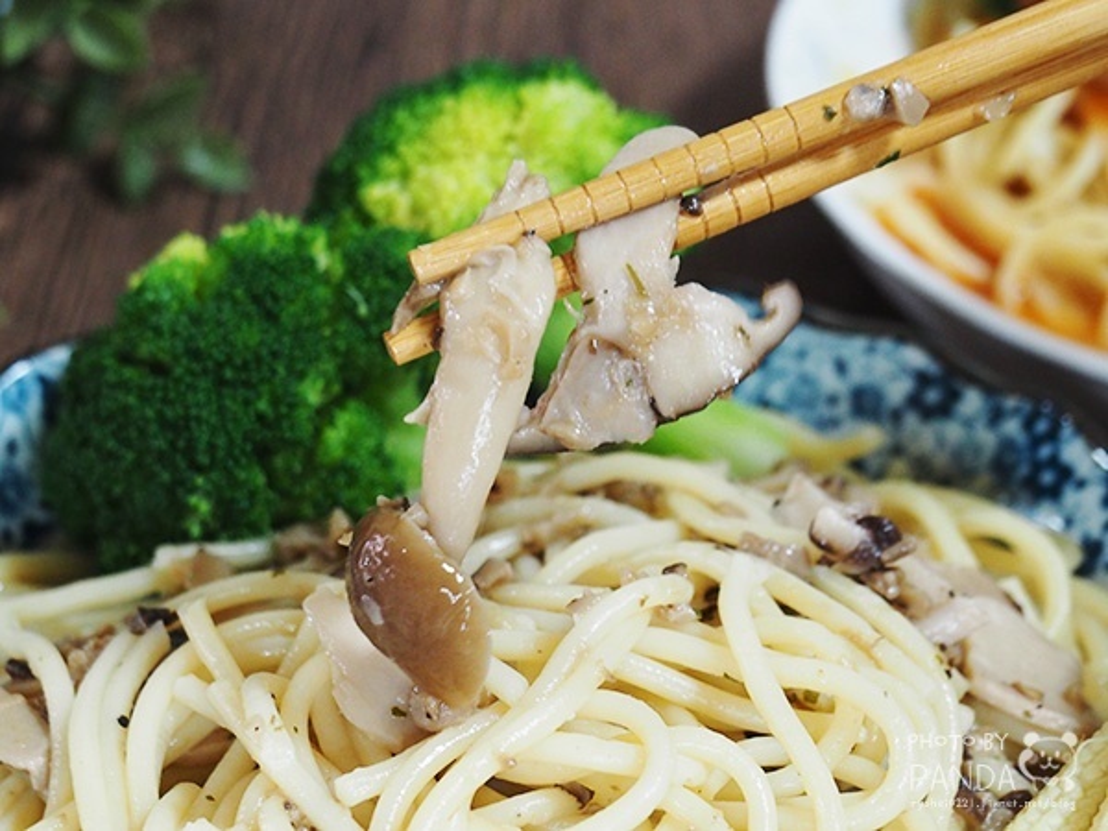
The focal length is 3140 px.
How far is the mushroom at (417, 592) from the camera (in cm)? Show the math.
Opposite edges: (352, 529), (483, 688)
True span ≈ 2.7 cm
Apparent span = √((483 − 352)² + (688 − 529)²) = 206 px
Depth = focal length × true span ÷ apparent span = 3140 × 2.7 ÷ 206 = 41.2 cm
